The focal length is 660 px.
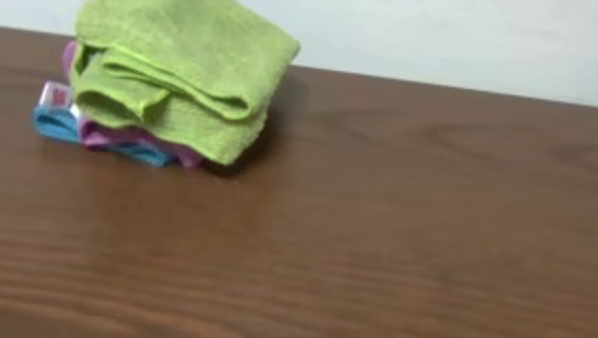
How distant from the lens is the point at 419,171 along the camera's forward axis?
0.48 m

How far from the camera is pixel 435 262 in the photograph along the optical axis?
386 mm

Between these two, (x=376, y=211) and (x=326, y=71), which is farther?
(x=326, y=71)

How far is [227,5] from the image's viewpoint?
1.626 feet

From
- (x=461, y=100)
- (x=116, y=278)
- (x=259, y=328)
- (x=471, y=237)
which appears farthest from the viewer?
(x=461, y=100)

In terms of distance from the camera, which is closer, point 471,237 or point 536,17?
point 471,237

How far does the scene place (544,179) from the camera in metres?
0.48

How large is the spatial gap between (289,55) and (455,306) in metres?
0.23

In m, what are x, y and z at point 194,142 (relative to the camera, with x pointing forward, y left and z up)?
(0.426, 0.064, 0.016)

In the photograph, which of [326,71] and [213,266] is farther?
[326,71]

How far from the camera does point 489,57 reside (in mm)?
611

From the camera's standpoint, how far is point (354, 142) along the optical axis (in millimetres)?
506

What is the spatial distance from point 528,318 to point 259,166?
21.0 cm

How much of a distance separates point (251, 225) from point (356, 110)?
0.18 m

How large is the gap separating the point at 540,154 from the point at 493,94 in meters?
0.11

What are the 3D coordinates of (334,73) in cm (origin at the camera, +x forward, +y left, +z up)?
(61.4, -3.4, 8.6)

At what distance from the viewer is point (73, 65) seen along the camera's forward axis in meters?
0.42

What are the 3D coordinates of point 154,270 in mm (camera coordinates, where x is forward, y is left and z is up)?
(367, 78, -56)

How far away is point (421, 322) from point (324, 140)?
0.654 feet

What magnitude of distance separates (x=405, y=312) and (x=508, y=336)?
57mm

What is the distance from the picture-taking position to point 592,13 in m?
0.58

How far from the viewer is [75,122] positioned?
46.1cm

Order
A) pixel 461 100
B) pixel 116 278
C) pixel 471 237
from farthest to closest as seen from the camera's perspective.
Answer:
pixel 461 100 → pixel 471 237 → pixel 116 278
